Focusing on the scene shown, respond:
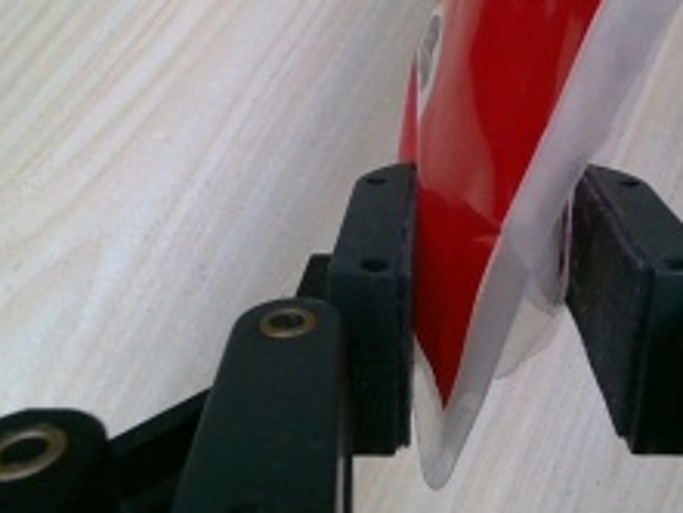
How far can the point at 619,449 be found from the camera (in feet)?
0.63

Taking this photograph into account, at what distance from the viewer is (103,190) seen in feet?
0.74

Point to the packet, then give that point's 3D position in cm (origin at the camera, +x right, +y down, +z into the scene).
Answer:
(502, 115), at (2.3, -2.0, 9.3)

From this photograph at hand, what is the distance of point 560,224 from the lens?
0.342ft

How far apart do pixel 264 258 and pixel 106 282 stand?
0.05 m

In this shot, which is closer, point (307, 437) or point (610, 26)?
point (307, 437)

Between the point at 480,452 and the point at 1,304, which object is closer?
the point at 480,452

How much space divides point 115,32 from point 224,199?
0.251 feet

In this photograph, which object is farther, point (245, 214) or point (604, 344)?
point (245, 214)

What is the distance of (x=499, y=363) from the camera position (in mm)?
112

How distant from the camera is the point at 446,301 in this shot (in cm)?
10.2

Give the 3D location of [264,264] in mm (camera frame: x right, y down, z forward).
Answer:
(-23, 2, 216)

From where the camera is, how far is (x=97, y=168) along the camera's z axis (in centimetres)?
22.9

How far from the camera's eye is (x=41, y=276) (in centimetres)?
21.8

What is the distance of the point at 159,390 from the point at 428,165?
129 mm

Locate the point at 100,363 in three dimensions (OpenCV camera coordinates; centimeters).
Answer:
(-6.8, 3.0, 20.8)

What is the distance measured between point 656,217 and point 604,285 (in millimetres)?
12

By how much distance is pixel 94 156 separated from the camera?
0.23 metres
